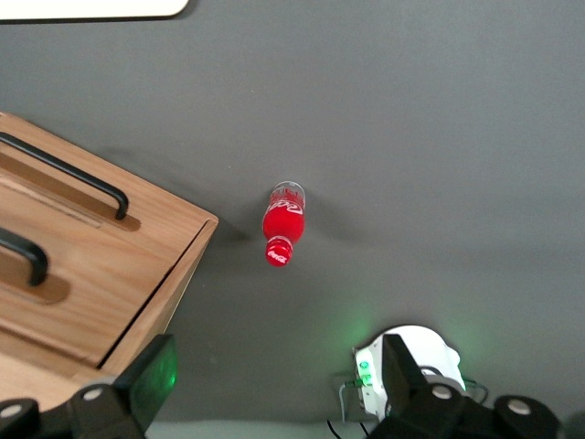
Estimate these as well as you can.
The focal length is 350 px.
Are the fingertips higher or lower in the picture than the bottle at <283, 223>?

Lower

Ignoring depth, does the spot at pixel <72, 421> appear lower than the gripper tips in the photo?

Yes

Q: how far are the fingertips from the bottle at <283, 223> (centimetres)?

Approx. 26.4 cm

